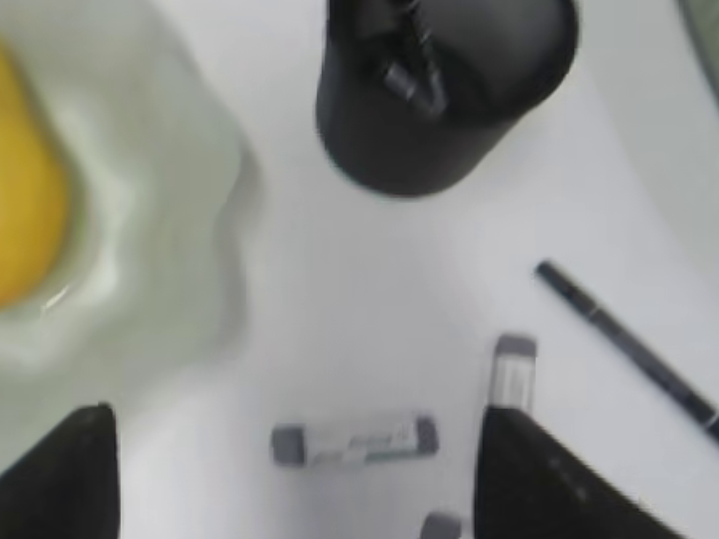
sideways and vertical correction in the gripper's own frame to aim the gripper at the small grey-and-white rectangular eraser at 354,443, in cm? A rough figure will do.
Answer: 3 to the right / 11 down
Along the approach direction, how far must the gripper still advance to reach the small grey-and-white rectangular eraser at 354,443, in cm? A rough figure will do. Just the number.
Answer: 17
